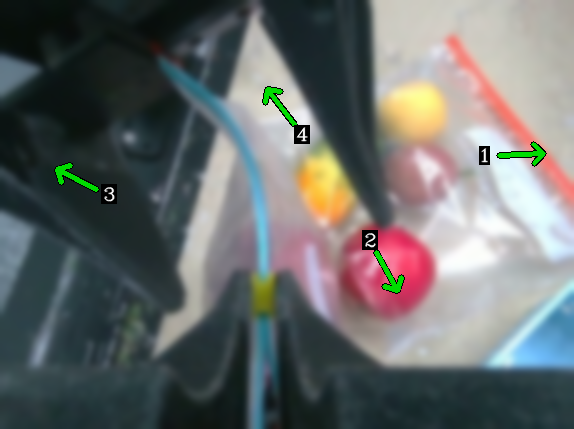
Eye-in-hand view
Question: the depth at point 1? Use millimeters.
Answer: 487 millimeters

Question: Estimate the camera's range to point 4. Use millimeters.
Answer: 524 millimeters

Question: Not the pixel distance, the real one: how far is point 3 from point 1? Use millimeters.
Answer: 469 millimeters

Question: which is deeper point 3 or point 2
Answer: Point 2

